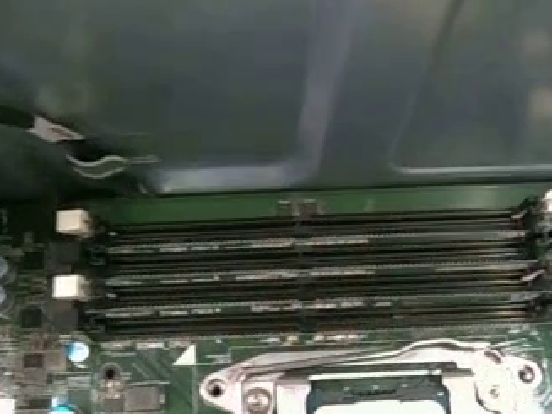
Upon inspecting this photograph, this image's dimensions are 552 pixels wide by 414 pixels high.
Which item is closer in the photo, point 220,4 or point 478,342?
point 220,4

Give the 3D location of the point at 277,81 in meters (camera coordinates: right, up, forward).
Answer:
(0.000, 0.030, 0.168)

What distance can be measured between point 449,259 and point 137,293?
0.325 feet

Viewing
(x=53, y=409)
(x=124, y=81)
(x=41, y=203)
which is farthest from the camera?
(x=41, y=203)

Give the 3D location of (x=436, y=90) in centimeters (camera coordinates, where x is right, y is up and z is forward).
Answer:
(4.0, 2.9, 17.5)

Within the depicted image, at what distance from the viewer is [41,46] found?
0.15 m

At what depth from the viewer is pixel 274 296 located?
0.21 m

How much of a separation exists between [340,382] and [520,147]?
0.09 metres

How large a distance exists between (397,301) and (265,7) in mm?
106

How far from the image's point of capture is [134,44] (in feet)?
0.50

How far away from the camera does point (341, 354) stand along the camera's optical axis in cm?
20.2

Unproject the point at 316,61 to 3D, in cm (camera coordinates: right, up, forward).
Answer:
(0.9, 3.4, 16.1)

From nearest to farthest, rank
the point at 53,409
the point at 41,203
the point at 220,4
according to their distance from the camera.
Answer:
1. the point at 220,4
2. the point at 53,409
3. the point at 41,203

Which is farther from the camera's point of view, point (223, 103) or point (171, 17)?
point (223, 103)

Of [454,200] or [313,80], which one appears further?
[454,200]

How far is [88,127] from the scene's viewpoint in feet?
0.61

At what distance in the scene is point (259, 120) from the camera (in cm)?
18.6

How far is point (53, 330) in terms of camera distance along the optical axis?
20.4 cm

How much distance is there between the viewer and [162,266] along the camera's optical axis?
8.27 inches

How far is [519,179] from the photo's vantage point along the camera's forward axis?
22.5cm

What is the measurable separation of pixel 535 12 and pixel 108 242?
13.5 cm

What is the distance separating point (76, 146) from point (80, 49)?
46mm

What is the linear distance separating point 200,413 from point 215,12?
0.12 m
